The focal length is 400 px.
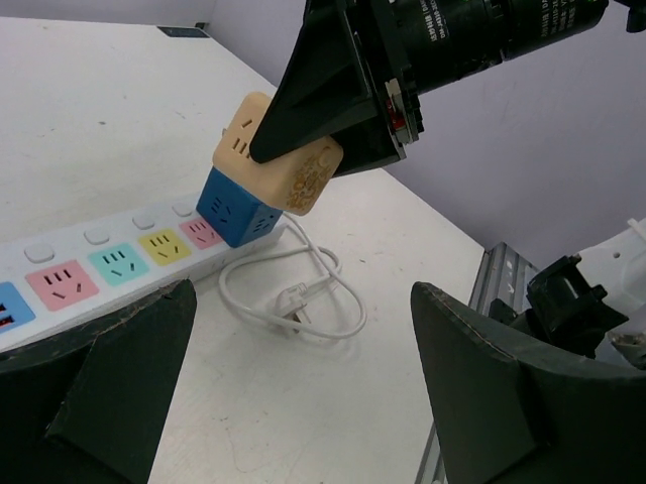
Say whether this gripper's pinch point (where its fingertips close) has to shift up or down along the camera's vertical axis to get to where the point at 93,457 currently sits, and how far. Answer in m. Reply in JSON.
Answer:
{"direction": "down", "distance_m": 0.029}

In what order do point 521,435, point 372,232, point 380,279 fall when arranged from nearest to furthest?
point 521,435 → point 380,279 → point 372,232

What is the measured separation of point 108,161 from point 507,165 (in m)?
0.620

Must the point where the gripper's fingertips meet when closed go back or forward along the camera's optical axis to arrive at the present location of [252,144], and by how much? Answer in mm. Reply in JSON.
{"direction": "forward", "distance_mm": 85}

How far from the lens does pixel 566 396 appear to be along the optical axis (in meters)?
0.056

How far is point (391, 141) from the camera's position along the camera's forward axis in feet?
0.913

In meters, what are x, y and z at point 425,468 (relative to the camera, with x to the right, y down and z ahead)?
(0.097, 0.196, 0.345)

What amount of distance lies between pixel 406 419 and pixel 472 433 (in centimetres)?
31.1

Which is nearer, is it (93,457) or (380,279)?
(93,457)

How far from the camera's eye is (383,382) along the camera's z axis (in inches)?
15.29

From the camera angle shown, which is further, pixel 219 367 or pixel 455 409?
pixel 219 367

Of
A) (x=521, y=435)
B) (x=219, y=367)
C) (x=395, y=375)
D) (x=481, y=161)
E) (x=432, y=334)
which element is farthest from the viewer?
(x=481, y=161)

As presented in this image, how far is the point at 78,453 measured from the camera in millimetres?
80

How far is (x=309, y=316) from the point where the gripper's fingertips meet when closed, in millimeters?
260

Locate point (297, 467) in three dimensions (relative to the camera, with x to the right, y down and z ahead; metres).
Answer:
(-0.014, 0.166, 0.294)

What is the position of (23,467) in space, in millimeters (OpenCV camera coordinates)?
(-51, 39, 69)

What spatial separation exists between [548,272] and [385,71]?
13.35 inches

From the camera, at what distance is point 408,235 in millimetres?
610

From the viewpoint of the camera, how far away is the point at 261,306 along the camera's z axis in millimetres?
383

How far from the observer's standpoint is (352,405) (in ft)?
1.163

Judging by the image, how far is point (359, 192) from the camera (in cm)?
63.1

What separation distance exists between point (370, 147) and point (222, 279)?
0.186 metres

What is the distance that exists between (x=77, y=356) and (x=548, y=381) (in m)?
0.087

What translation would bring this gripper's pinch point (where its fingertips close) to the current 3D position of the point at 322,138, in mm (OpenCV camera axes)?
(10, -82, 93)

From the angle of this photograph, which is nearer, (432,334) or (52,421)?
(52,421)

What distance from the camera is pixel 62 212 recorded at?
1.140ft

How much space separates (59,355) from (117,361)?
0.059 feet
